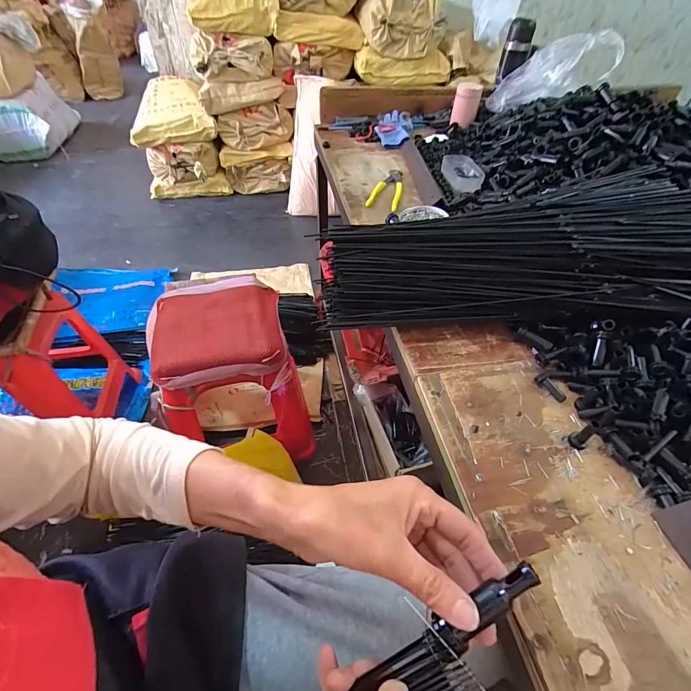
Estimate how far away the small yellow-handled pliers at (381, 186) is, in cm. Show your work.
Opposite edges: (392, 170), (392, 212)
Actual span across the line of sight ~ 8.8 cm
Span in pixels = 212 - 170 = 42 px
Focal length ~ 370 px
Distance = focal length * actual span / span in pixels = 370 * 8.8 / 42 = 77.5 cm
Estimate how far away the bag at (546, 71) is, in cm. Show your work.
Opposite edges: (495, 87), (624, 53)
Actual span across the line of sight ~ 32.1 cm
Span in pixels = sqrt((624 - 495)**2 + (87 - 53)**2) = 133 px
Distance = focal length * actual span / span in pixels = 370 * 32.1 / 133 = 89.3 cm
